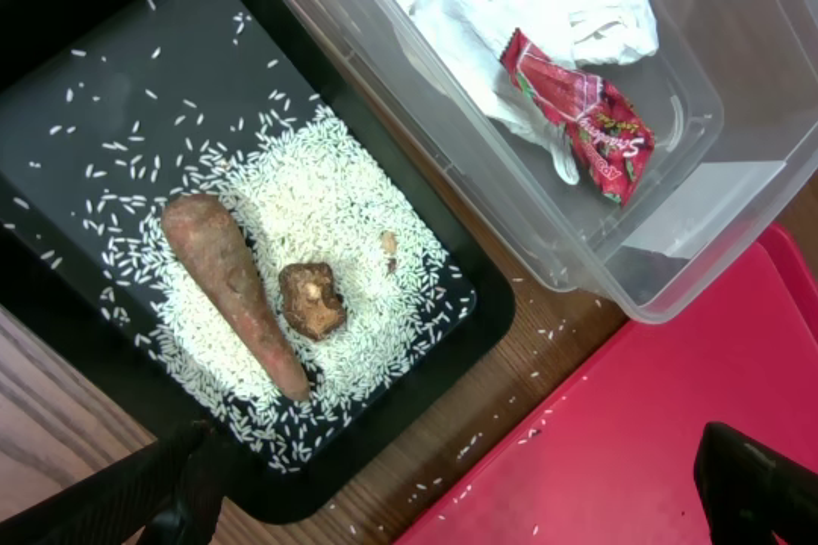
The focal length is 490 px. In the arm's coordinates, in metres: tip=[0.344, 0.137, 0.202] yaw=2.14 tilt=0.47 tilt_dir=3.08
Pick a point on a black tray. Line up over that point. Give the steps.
Black tray: at (52, 303)
Going straight down, the gripper lands at: (359, 301)
Error right in the picture ~ -0.152 m
Error up in the picture ~ 0.005 m
Picture right, in the arm's axes = (cos(yaw), sin(yaw)) = (cos(2.14), sin(2.14)) = (-0.539, 0.842)
Picture up, in the arm's axes = (-sin(yaw), cos(yaw)) = (-0.842, -0.539)
Move = error right * picture right + error up * picture up = -0.152 * (-0.539, 0.842) + 0.005 * (-0.842, -0.539) = (0.078, -0.131) m
New position = tip + move = (0.344, 0.137) + (0.078, -0.131) = (0.422, 0.006) m
Distance to move = sqrt(0.078**2 + (-0.131)**2) = 0.152 m
Lined up before moving (within 0.02 m)? 0.152 >= 0.02, so no
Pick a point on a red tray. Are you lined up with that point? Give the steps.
Red tray: at (749, 365)
Going straight down, the gripper lands at: (359, 301)
Error right in the picture ~ 0.308 m
Error up in the picture ~ -0.063 m
Picture right, in the arm's axes = (cos(yaw), sin(yaw)) = (cos(2.14), sin(2.14)) = (-0.539, 0.842)
Picture up, in the arm's axes = (-sin(yaw), cos(yaw)) = (-0.842, -0.539)
Move = error right * picture right + error up * picture up = 0.308 * (-0.539, 0.842) + (-0.063) * (-0.842, -0.539) = (-0.113, 0.293) m
New position = tip + move = (0.344, 0.137) + (-0.113, 0.293) = (0.231, 0.430) m
Distance to move = sqrt((-0.113)**2 + 0.293**2) = 0.314 m
Lined up (within 0.02 m)? 0.314 >= 0.02, so no
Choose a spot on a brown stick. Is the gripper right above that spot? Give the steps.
Brown stick: at (203, 233)
Going straight down, the gripper lands at: (359, 301)
Error right in the picture ~ -0.079 m
Error up in the picture ~ 0.040 m
Picture right, in the arm's axes = (cos(yaw), sin(yaw)) = (cos(2.14), sin(2.14)) = (-0.539, 0.842)
Picture up, in the arm's axes = (-sin(yaw), cos(yaw)) = (-0.842, -0.539)
Move = error right * picture right + error up * picture up = -0.079 * (-0.539, 0.842) + 0.040 * (-0.842, -0.539) = (0.009, -0.088) m
New position = tip + move = (0.344, 0.137) + (0.009, -0.088) = (0.353, 0.049) m
Distance to move = sqrt(0.009**2 + (-0.088)**2) = 0.088 m
Lined up (within 0.02 m)? 0.088 >= 0.02, so no
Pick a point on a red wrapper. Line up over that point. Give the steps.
Red wrapper: at (583, 105)
Going straight down, the gripper lands at: (359, 301)
Error right in the picture ~ 0.132 m
Error up in the picture ~ 0.120 m
Picture right, in the arm's axes = (cos(yaw), sin(yaw)) = (cos(2.14), sin(2.14)) = (-0.539, 0.842)
Picture up, in the arm's axes = (-sin(yaw), cos(yaw)) = (-0.842, -0.539)
Move = error right * picture right + error up * picture up = 0.132 * (-0.539, 0.842) + 0.120 * (-0.842, -0.539) = (-0.172, 0.046) m
New position = tip + move = (0.344, 0.137) + (-0.172, 0.046) = (0.172, 0.183) m
Distance to move = sqrt((-0.172)**2 + 0.046**2) = 0.178 m
Lined up before moving (within 0.02 m)? 0.178 >= 0.02, so no
